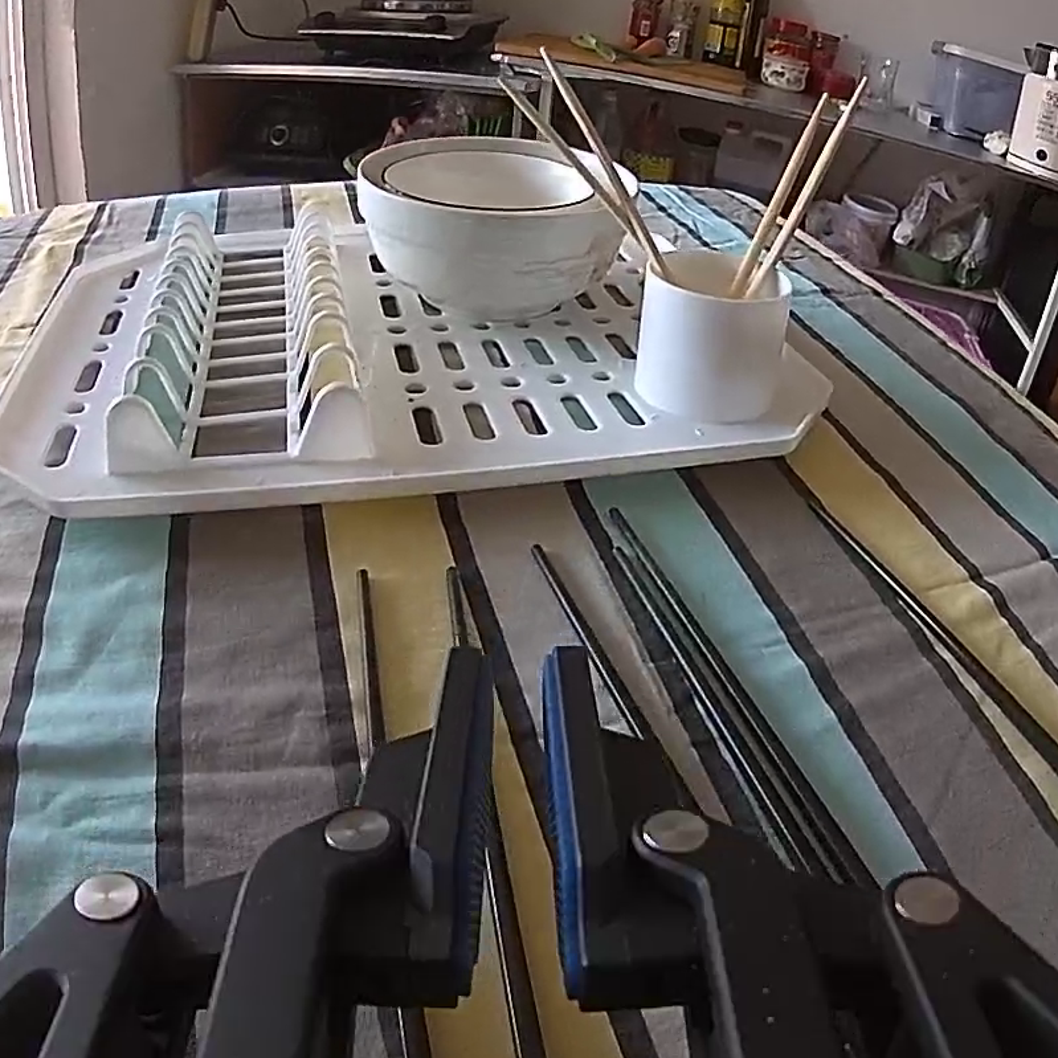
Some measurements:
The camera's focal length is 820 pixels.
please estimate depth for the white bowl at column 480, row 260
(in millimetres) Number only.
388

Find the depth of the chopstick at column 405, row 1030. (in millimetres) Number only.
150

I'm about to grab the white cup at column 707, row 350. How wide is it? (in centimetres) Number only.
6.4

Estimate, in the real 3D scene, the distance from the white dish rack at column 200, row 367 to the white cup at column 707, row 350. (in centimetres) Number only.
23.5

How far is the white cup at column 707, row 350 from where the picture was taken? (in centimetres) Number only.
34.2

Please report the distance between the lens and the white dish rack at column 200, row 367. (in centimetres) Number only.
36.8

